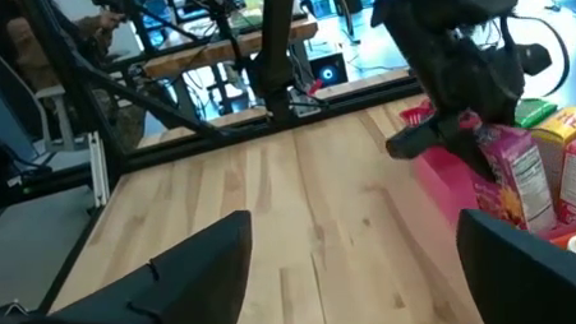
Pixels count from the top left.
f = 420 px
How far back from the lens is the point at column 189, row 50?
Roughly 73.4 inches.
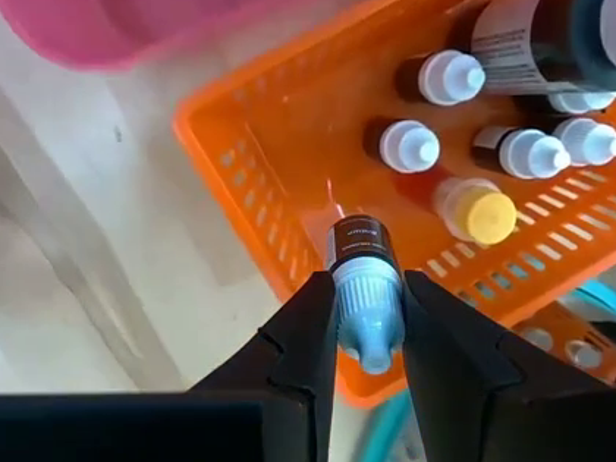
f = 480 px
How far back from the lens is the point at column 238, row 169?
Roughly 6.0 inches.
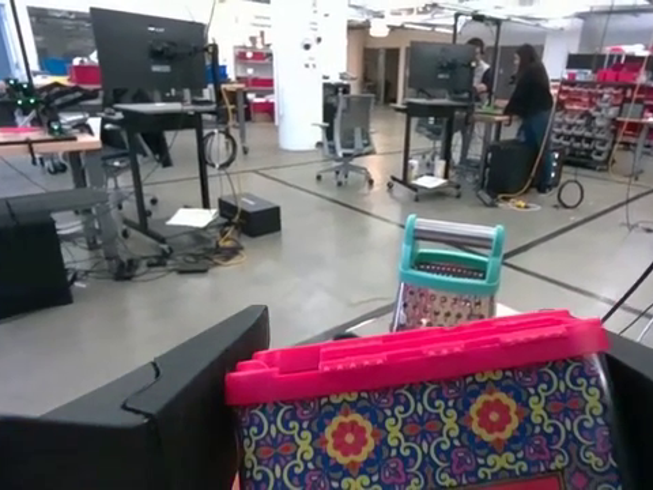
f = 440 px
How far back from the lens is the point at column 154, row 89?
Roughly 120.9 inches.
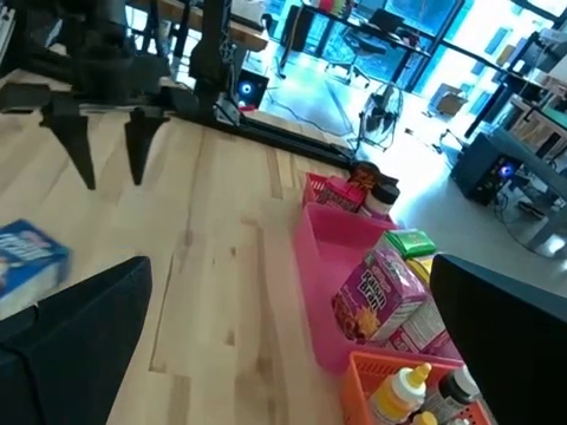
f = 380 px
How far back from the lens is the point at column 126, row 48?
Roughly 13.7 inches.
